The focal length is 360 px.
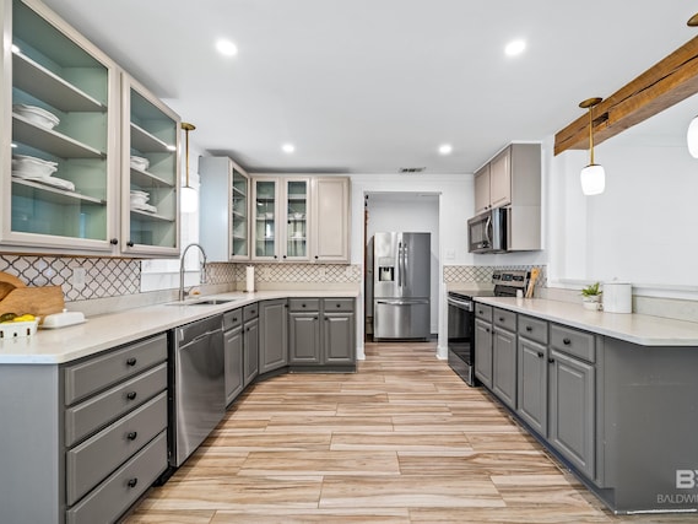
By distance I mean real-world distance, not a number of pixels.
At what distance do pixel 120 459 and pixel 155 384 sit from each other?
1.16ft

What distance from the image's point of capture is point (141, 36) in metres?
1.96

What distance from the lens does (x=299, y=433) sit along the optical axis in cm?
258

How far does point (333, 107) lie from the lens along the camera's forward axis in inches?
108

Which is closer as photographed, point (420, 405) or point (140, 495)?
point (140, 495)

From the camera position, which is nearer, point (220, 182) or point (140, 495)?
point (140, 495)

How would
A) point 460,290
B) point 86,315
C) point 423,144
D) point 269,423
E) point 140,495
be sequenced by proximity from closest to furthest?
point 140,495 → point 86,315 → point 269,423 → point 423,144 → point 460,290

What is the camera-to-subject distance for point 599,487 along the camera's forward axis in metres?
1.75

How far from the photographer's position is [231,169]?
388 centimetres

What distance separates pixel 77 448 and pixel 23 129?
131 cm

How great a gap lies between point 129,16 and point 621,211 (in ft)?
12.4

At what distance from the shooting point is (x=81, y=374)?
1.39 m

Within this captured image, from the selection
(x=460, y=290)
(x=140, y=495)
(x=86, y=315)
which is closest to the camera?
(x=140, y=495)

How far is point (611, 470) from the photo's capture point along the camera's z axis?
1.69m

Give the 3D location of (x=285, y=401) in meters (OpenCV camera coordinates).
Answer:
(-0.55, 1.22, 3.18)

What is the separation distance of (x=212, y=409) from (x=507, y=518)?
1860 mm

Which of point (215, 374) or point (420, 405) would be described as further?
point (420, 405)

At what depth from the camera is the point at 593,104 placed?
8.31ft

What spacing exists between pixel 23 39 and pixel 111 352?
4.68ft

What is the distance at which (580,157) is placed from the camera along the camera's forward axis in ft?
10.4

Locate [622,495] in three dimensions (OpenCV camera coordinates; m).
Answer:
(1.33, 1.13, 1.69)

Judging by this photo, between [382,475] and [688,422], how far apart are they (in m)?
1.57

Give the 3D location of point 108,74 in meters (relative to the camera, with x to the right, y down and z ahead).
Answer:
(-1.29, -1.01, 2.00)
